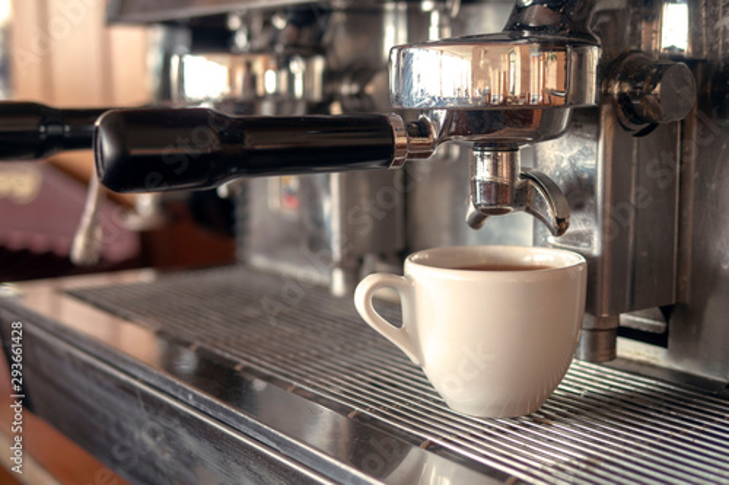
Q1. Estimate the actual length of the black plastic handle grip at <232, 146>. A rough figure will do.
A1. 105 millimetres

Q2. The machine control knob at <650, 92>: how wide? A rough figure will do.
A2. 33 millimetres

Q3. I'd like to know the width of the white ceramic cup. A rough figure will do.
A3. 66 millimetres

Q4. From end to end, how long is the cup handle at <378, 319>? A rough figure will do.
A4. 41 millimetres

